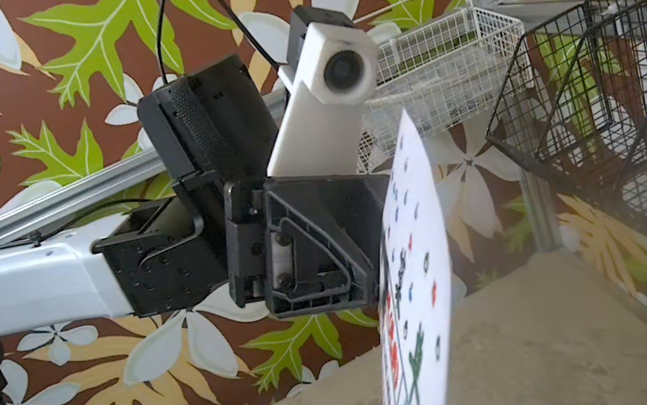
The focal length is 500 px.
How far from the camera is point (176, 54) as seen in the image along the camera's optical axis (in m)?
0.737

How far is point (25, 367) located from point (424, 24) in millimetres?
752

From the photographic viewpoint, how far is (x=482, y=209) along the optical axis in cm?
86.0

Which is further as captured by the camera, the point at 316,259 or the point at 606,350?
the point at 606,350

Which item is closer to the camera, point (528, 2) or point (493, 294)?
point (528, 2)

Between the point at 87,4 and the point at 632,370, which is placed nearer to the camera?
the point at 632,370

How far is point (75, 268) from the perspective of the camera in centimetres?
37.8

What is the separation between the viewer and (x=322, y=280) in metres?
0.257

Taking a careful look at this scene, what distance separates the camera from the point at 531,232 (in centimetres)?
88.4

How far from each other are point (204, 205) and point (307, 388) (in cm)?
55.9

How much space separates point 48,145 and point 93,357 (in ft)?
0.992

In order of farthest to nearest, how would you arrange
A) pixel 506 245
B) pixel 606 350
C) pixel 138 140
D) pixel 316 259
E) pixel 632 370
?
pixel 506 245 > pixel 138 140 > pixel 606 350 > pixel 632 370 > pixel 316 259

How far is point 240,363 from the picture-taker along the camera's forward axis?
2.892 ft

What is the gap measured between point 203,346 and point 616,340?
64.0cm

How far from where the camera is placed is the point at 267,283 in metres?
0.273

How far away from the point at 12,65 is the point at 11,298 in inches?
16.44

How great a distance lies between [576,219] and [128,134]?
26.77 inches

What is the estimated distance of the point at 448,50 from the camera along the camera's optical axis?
29.45 inches

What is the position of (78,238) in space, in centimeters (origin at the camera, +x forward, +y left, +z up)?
(38.9, 16.1, -2.5)

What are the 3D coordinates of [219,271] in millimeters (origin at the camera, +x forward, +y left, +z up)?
(356, 65, -44)

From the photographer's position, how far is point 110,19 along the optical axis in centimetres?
71.8

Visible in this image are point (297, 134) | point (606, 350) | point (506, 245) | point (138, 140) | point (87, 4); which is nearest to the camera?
point (297, 134)

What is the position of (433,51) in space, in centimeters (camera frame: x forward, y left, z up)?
(74.8, -17.1, 21.0)
